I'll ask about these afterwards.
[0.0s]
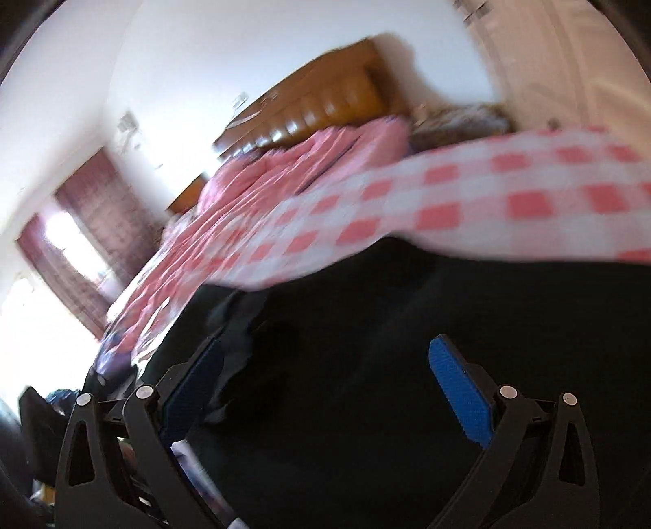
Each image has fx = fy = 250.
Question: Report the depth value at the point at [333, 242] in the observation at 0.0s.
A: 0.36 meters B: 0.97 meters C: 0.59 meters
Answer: A: 0.36 meters

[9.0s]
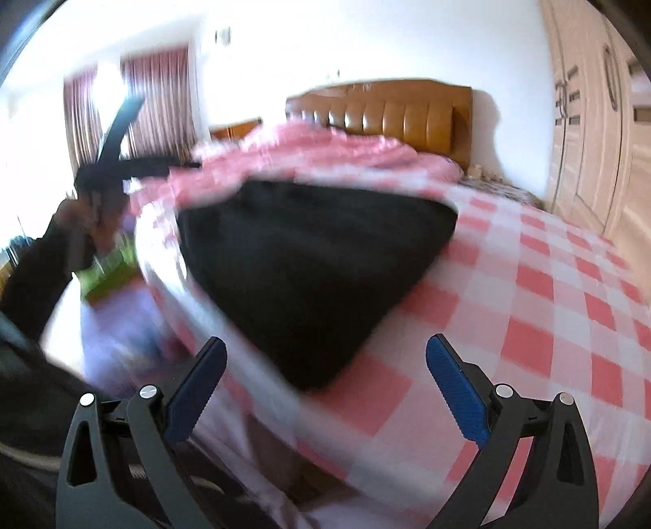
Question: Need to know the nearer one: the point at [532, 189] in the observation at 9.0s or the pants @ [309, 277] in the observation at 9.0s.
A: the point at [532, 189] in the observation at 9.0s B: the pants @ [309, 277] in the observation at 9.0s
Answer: B: the pants @ [309, 277] in the observation at 9.0s

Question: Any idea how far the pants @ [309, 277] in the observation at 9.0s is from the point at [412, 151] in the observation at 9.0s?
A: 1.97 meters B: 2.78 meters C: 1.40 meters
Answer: C: 1.40 meters

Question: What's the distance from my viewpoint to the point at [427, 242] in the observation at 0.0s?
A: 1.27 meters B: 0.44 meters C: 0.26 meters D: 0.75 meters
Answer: C: 0.26 meters

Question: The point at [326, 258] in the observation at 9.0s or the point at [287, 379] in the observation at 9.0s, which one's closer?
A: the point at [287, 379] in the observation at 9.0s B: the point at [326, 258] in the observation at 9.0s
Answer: A: the point at [287, 379] in the observation at 9.0s

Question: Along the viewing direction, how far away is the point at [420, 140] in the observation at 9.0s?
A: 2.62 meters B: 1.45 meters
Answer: B: 1.45 meters

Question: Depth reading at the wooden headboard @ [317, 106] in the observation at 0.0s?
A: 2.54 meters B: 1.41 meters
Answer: B: 1.41 meters

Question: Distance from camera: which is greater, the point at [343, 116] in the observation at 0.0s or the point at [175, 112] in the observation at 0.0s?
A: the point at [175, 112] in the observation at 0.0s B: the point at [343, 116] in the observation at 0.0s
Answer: A: the point at [175, 112] in the observation at 0.0s

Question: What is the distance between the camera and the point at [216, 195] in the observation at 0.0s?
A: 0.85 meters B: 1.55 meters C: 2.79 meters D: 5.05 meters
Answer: B: 1.55 meters

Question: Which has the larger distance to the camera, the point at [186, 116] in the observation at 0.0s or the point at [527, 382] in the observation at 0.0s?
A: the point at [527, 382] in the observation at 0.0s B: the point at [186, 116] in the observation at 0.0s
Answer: B: the point at [186, 116] in the observation at 0.0s

